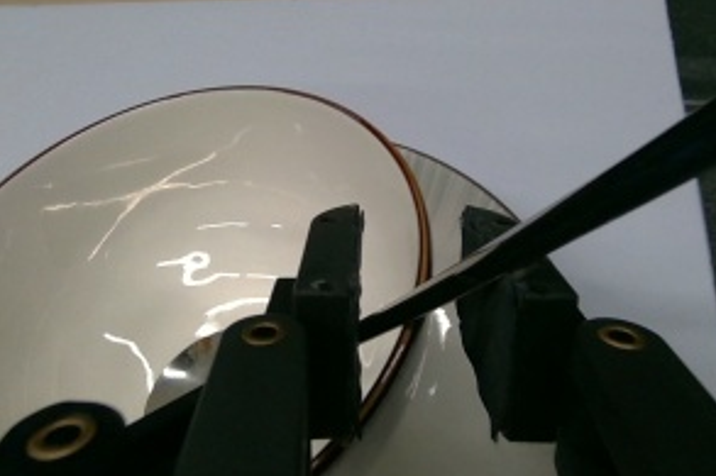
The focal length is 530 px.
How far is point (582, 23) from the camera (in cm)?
25.9
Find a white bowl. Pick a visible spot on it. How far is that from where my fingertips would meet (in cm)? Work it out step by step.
Where the fingertips would meet: pixel (400, 240), depth ~ 11.2 cm
White bowl: pixel (123, 250), depth ~ 15.3 cm
Forward = object depth - fingertip depth = 15.3 - 11.2 = 4.1 cm
Right of the fingertips ~ -7.7 cm
Down from the fingertips ~ 0.5 cm
Straight-line distance = sqrt(forward**2 + right**2 + down**2) = sqrt(4.1**2 + (-7.7)**2 + 0.5**2) = 8.7 cm
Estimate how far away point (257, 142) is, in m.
0.147
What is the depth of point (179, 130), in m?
0.146
